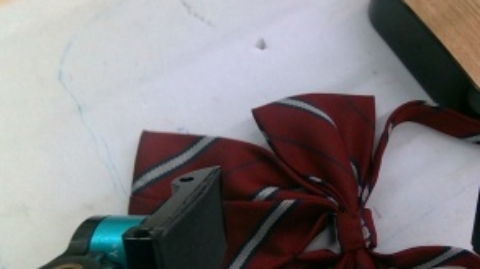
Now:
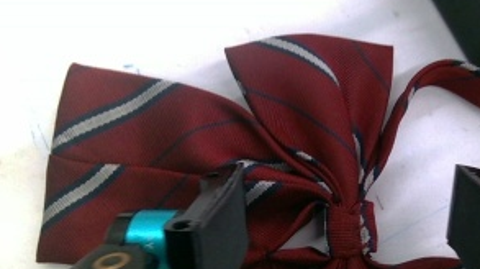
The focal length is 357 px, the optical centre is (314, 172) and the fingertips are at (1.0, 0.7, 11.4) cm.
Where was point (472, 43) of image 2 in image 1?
[433, 87]
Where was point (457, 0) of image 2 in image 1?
[417, 59]
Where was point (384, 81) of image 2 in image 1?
[369, 121]
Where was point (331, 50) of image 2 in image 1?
[328, 102]
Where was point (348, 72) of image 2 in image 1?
[342, 117]
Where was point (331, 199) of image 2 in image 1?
[338, 209]
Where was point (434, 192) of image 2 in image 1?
[420, 201]
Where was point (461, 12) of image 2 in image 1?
[421, 66]
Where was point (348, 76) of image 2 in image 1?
[342, 120]
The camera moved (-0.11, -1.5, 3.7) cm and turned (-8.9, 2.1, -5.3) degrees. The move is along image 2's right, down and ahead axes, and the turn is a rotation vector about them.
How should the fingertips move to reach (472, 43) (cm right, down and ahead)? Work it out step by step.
Same point in image 1: (433, 87)
Lens distortion: small
Without the rotation = (433, 87) rotated by (8.9, -2.1, 5.3) degrees = (434, 39)
Shift in x = 434 - 472 = -38 px
Pixels from centre = 434 - 314 = 120 px
Depth = (focal length * move right - pixels from centre * move ahead) / shift = (357 * (-0.11) - 120 * 3.7) / (-38) = (-39.27 - 444) / (-38) = -483.27 / (-38) = 12.7 cm
Right of the camera = (x - centre x) * depth / focal length = (472 - 314) * 12.7 / 357 = 5.6 cm
Down from the camera = (y - centre y) * depth / focal length = (43 - 172) * 12.7 / 357 = -4.6 cm
From the fingertips = (right, down, depth) - fingertips = (5.6, -4.6, 12.7) - (1.0, 0.7, 11.4) = (4.6, -5.3, 1.3) cm
Is that point where the fingertips would close? no
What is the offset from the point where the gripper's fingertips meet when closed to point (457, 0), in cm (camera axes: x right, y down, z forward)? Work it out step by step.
Same point in image 1: (417, 59)
Lens distortion: small
Without the rotation = (417, 59) rotated by (8.9, -2.1, 5.3) degrees = (422, 6)
Shift in x = 422 - 457 = -35 px
Pixels from centre = 422 - 314 = 108 px
Depth = (focal length * move right - pixels from centre * move ahead) / shift = (357 * (-0.11) - 108 * 3.7) / (-35) = (-39.27 - 399.6) / (-35) = -438.87 / (-35) = 12.5 cm
Right of the camera = (x - centre x) * depth / focal length = (457 - 314) * 12.5 / 357 = 5.0 cm
Down from the camera = (y - centre y) * depth / focal length = (0 - 172) * 12.5 / 357 = -6.0 cm
From the fingertips = (right, down, depth) - fingertips = (5.0, -6.0, 12.5) - (1.0, 0.7, 11.4) = (4.0, -6.7, 1.1) cm
Is that point where the fingertips would close? no
